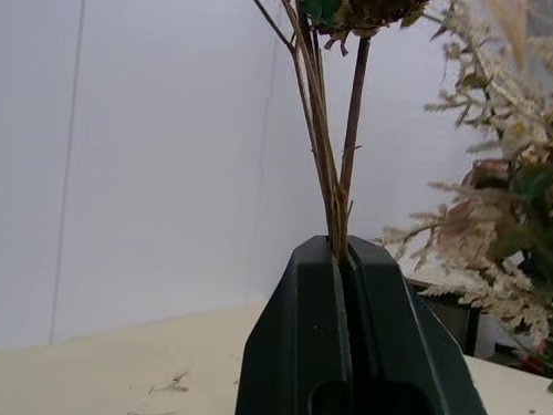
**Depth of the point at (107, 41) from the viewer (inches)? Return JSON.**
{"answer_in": 22.9}

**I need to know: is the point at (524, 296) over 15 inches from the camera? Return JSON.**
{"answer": false}

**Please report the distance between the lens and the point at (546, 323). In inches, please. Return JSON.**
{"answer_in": 8.2}

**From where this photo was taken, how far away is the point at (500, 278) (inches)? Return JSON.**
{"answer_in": 8.6}

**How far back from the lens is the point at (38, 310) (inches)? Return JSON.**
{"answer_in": 22.3}

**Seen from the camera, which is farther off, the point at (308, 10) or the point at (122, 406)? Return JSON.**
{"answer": "point at (122, 406)"}

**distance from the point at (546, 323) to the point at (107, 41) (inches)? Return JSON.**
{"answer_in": 22.9}

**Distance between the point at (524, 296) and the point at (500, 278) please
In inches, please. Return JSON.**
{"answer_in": 0.6}

